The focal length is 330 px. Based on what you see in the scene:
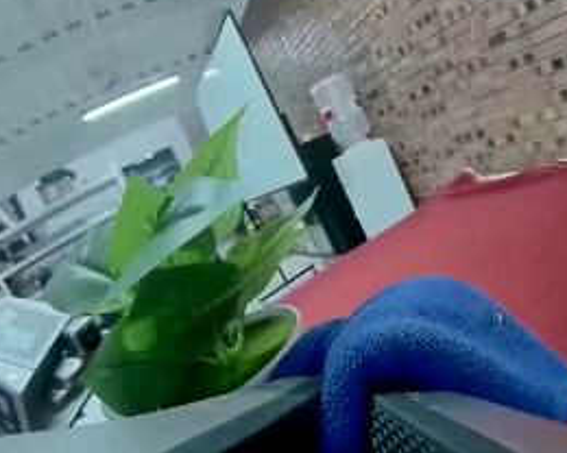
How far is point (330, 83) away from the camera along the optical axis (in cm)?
209.3

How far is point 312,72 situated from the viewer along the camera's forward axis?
2.66m

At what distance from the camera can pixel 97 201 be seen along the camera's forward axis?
516.8 cm

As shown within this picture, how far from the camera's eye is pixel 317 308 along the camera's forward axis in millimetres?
417

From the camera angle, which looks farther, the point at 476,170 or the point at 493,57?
the point at 476,170

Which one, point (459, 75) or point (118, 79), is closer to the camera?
point (459, 75)

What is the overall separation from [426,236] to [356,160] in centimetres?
172.4

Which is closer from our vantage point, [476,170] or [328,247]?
[476,170]

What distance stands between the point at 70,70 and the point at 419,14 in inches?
161.83

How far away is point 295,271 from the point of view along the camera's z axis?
10.901 feet

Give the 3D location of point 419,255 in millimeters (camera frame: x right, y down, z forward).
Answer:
(173, 39, 396)

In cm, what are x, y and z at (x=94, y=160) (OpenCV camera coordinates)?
(-323.0, -109.1, 533.1)

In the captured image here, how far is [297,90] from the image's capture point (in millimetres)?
3069

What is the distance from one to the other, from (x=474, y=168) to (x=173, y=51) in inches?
180.58

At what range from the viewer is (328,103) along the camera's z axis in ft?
6.99

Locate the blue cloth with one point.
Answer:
[424, 340]

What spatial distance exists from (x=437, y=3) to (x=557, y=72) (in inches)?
27.70

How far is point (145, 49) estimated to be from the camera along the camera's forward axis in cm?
406.6
